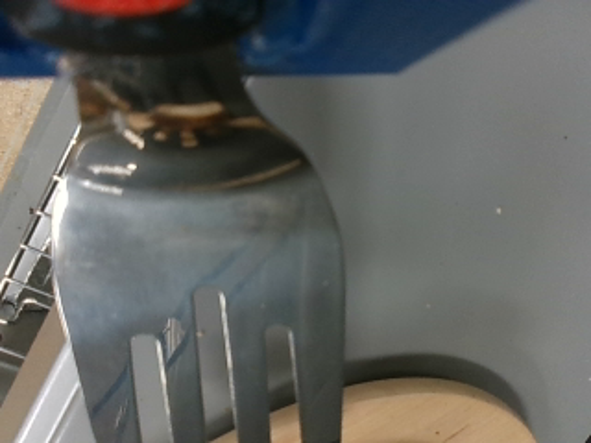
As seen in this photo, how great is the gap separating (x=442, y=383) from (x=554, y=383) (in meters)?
0.054

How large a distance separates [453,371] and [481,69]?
96 millimetres

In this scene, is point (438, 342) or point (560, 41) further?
point (438, 342)

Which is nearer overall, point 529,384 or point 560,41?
point 560,41

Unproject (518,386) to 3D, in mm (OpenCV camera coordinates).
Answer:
(73, 57, 194)

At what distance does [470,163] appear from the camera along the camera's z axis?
0.537 ft

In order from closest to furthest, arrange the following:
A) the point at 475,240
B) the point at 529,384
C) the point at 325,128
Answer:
1. the point at 325,128
2. the point at 475,240
3. the point at 529,384

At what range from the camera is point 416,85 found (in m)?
0.153

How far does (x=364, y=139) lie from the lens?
15.5cm

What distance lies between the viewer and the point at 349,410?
6.32 inches

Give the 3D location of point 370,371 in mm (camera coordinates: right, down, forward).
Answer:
(21, 48, 179)

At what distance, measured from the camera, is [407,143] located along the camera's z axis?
6.21 inches

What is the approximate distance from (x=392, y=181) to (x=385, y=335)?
49 mm

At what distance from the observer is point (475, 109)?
0.522 ft

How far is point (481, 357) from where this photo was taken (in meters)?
0.187

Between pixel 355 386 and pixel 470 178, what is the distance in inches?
2.75

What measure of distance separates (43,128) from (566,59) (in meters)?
0.253

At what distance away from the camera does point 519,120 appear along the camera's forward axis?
0.535 feet

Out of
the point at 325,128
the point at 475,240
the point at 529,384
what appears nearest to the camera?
the point at 325,128

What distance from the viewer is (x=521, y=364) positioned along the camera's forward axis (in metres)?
0.192

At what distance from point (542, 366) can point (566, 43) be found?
0.346ft

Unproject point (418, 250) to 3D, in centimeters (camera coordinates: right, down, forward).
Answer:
(3.4, 0.9, 16.9)

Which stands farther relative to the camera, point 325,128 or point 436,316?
point 436,316
